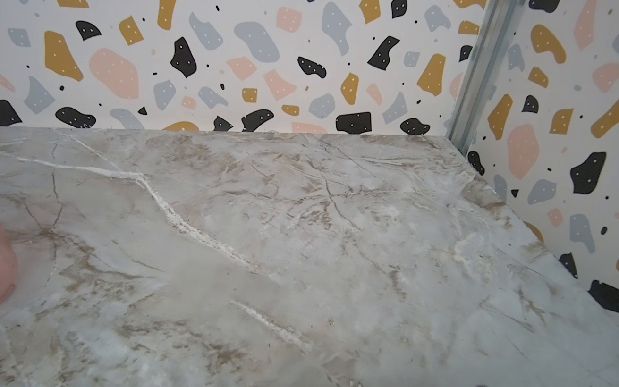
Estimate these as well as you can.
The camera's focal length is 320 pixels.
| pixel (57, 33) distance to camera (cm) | 40.6 |
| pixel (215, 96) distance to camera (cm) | 46.1 |
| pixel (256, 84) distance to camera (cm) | 45.8 |
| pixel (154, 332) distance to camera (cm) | 20.7 |
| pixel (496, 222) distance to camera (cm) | 32.6 |
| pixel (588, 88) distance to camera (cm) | 32.6 |
